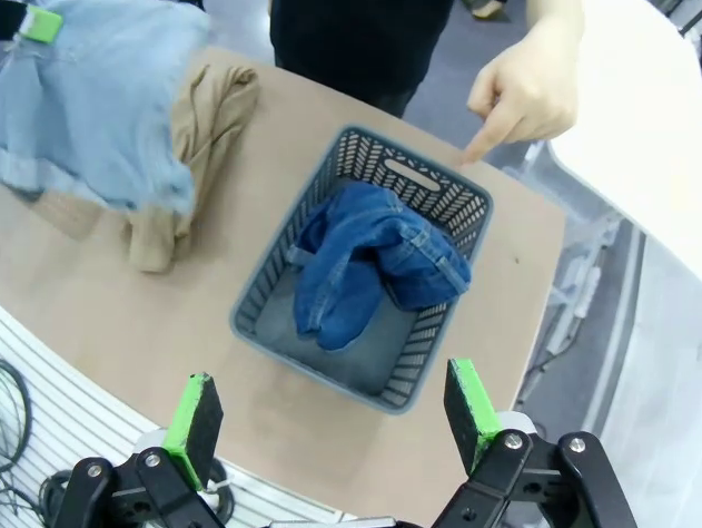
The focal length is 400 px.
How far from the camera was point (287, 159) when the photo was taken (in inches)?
24.11

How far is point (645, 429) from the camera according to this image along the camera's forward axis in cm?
118.5

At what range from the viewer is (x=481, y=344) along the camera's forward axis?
576 millimetres

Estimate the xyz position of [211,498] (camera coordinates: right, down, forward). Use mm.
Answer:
(-239, 400, 583)

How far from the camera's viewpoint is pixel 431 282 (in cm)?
44.9

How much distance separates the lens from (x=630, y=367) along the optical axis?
1.464 meters

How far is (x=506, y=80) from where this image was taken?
11.07 inches

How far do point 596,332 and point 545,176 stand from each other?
2.514ft

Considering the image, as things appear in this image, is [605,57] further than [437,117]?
No

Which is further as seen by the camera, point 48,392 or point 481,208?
point 48,392

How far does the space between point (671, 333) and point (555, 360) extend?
54.7cm

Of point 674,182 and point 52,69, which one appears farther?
point 674,182

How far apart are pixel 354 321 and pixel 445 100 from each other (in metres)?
1.640

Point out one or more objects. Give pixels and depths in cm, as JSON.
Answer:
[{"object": "dark blue shorts", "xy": [367, 270], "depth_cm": 48.2}, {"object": "pale shorts", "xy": [96, 103], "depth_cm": 23.3}]

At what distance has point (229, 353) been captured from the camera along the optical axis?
527mm

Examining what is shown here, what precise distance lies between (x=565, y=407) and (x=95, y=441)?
169.8 centimetres

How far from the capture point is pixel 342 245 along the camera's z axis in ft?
1.387

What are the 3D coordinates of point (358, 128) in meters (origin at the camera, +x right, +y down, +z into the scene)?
(0.010, -0.174, 0.501)
